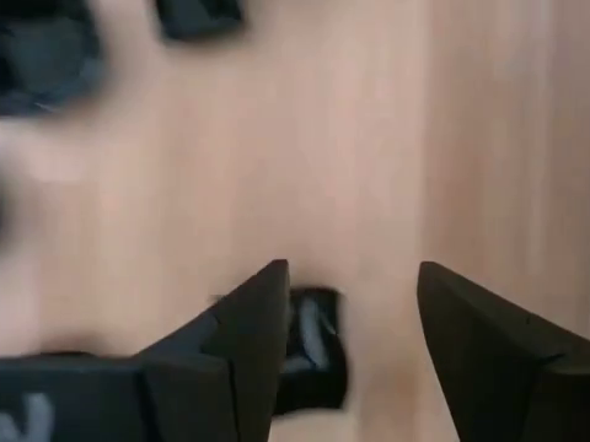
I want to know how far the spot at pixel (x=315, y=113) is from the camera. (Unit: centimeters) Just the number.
28.9
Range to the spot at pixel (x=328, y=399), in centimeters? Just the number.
26.7
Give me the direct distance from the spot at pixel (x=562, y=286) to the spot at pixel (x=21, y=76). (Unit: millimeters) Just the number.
421
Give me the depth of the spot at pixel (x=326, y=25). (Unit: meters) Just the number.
0.285
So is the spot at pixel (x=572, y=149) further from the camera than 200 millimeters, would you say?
yes
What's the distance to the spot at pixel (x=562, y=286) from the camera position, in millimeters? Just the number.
295
